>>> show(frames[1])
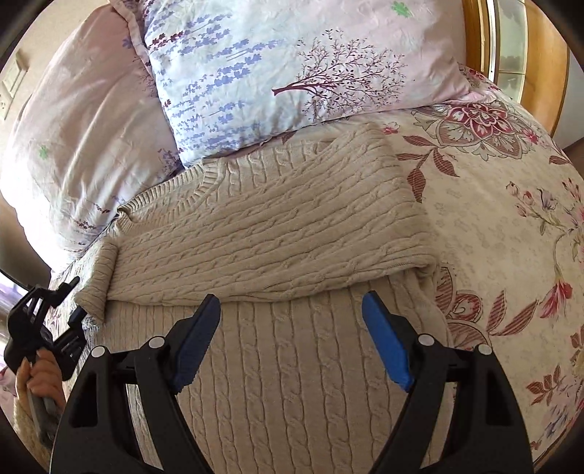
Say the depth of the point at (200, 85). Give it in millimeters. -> Approximately 192 millimetres.
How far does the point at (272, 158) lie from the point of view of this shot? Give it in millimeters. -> Approximately 231 millimetres.
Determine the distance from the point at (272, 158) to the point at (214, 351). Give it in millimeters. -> Approximately 194 millimetres.
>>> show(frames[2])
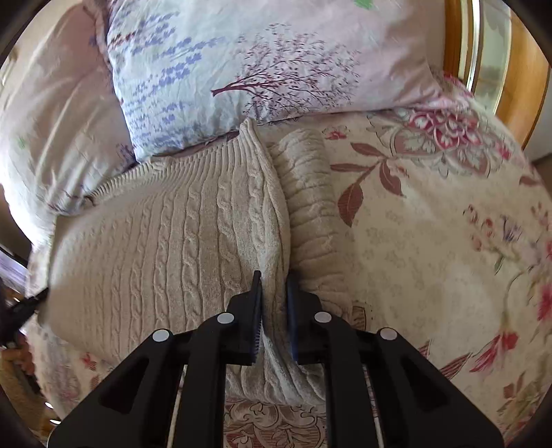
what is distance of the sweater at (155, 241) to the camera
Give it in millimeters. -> Approximately 158 millimetres.
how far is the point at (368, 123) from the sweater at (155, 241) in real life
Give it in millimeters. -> Approximately 236 millimetres.
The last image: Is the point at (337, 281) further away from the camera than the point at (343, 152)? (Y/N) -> N.
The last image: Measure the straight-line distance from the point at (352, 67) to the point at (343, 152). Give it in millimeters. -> Approximately 86 millimetres.
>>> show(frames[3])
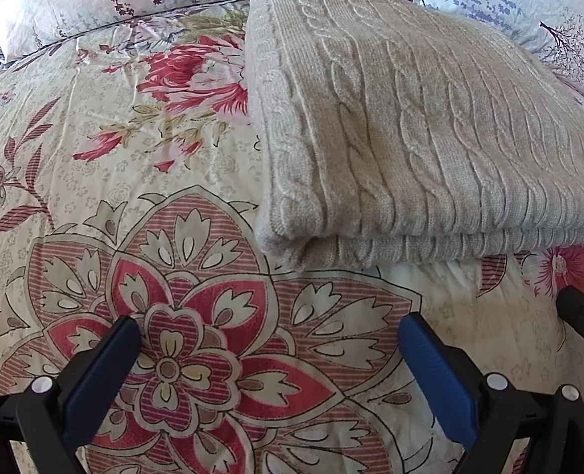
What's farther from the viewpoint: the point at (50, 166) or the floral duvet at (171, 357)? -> The point at (50, 166).
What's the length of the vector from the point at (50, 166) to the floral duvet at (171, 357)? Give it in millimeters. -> Approximately 146 millimetres.
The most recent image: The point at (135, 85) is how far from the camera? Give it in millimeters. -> Approximately 181 millimetres.
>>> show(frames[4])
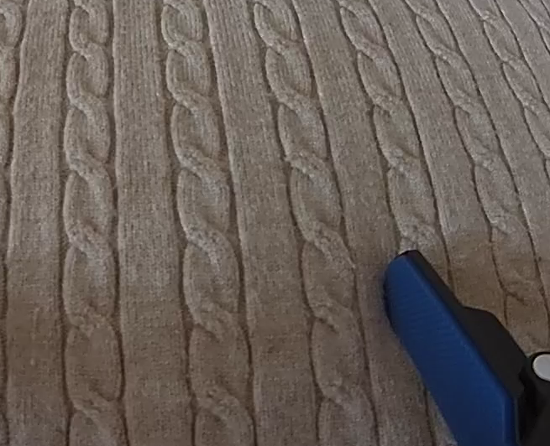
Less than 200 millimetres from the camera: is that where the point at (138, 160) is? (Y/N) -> Y.
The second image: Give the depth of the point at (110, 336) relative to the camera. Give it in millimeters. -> Approximately 123 millimetres.
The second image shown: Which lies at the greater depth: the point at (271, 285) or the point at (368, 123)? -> The point at (368, 123).
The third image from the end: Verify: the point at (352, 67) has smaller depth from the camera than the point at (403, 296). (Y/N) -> N.
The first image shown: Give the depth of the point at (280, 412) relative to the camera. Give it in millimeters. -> Approximately 113 millimetres.
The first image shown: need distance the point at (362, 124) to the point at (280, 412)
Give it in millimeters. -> Approximately 235 millimetres.
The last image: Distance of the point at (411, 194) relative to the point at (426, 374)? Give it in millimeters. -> Approximately 49 millimetres.
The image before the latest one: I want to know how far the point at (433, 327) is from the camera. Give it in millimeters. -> Approximately 116 millimetres.
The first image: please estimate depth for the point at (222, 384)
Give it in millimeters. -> Approximately 135 millimetres.
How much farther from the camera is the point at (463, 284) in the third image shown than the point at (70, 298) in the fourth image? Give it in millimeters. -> 20 millimetres.
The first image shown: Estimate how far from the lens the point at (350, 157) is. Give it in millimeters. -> Approximately 175 millimetres.
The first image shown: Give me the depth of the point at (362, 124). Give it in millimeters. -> Approximately 177 millimetres.
